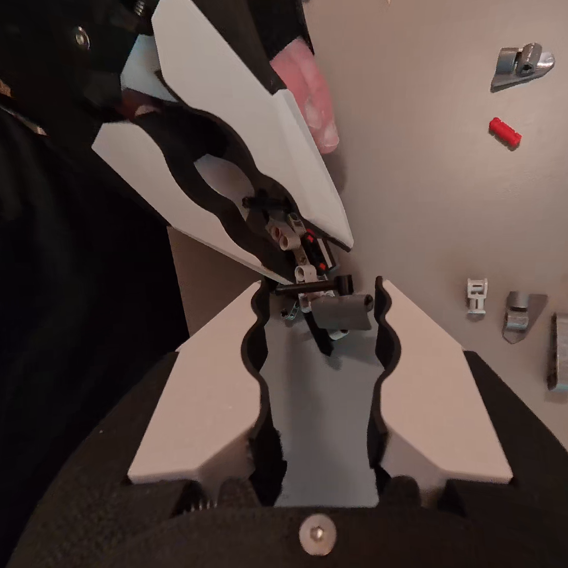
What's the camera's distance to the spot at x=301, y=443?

0.18 metres from the camera.

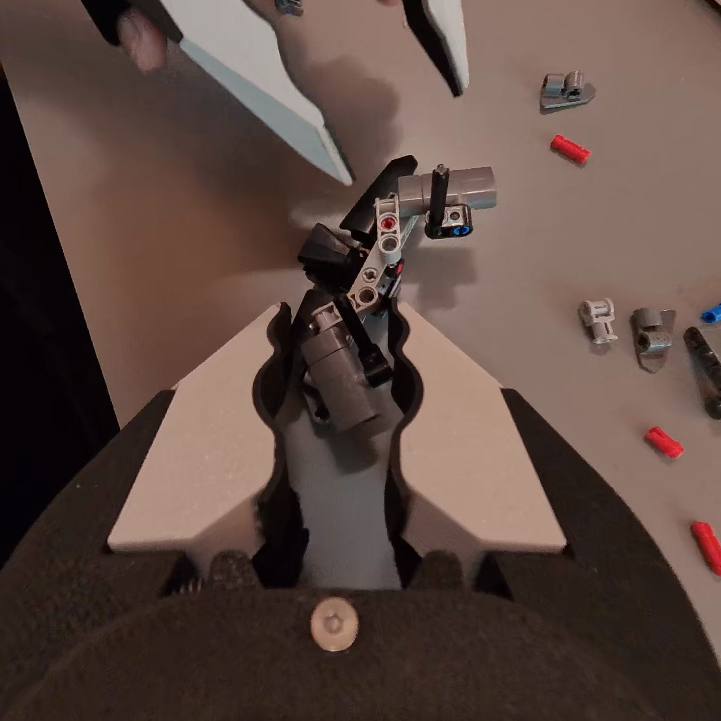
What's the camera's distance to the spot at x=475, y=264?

0.16 metres from the camera.

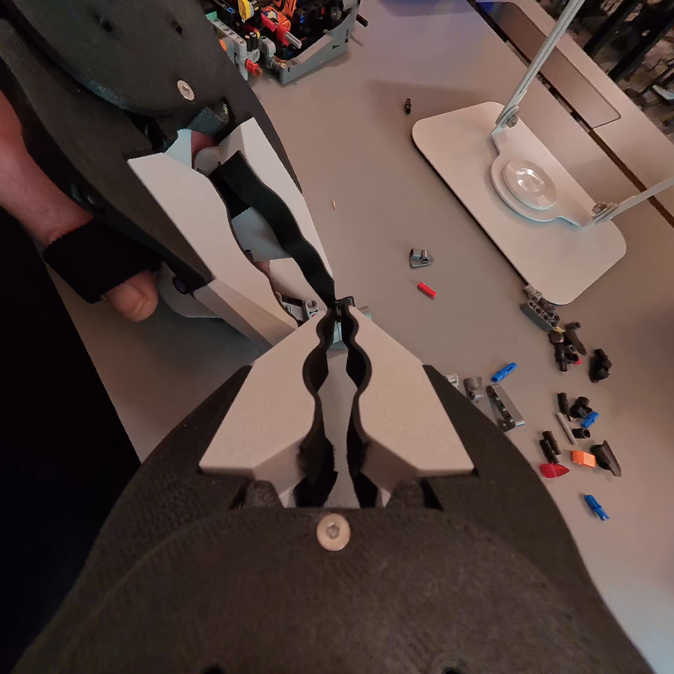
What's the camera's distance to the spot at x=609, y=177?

0.35 metres from the camera.

